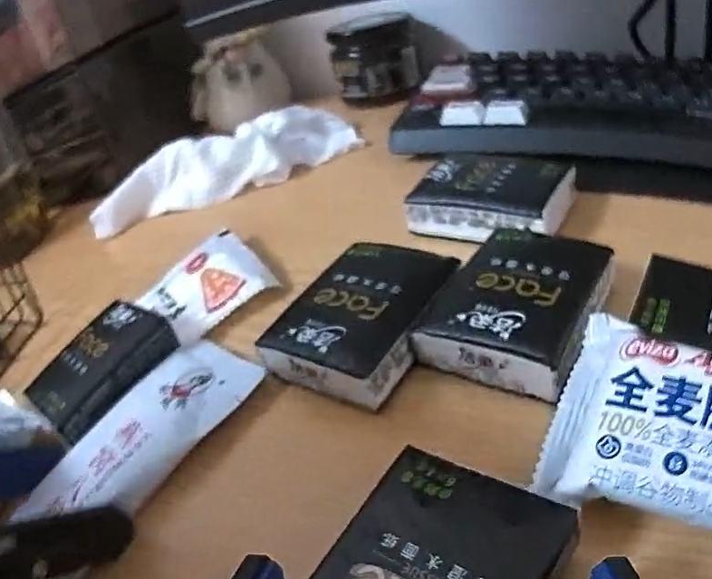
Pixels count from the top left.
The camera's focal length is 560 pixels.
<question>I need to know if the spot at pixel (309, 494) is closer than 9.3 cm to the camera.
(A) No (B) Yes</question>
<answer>(A)</answer>
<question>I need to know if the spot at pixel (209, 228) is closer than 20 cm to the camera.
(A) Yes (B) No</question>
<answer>(B)</answer>
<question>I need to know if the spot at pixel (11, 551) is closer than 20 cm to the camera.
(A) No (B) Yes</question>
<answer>(B)</answer>
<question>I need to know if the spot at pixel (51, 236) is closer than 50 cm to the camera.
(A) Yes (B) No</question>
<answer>(A)</answer>
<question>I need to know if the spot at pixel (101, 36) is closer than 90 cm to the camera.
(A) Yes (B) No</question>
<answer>(A)</answer>
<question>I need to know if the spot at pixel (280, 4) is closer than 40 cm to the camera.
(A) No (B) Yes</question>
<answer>(B)</answer>
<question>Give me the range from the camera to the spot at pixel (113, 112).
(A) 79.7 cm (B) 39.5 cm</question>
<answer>(B)</answer>
